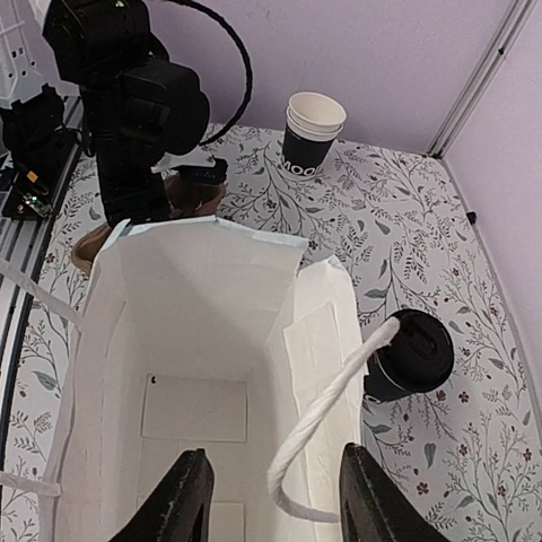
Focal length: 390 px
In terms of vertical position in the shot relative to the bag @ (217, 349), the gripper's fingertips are further down.
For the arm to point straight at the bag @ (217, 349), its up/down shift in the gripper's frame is 12.6 cm down.
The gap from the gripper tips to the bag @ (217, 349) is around 25.6 cm.
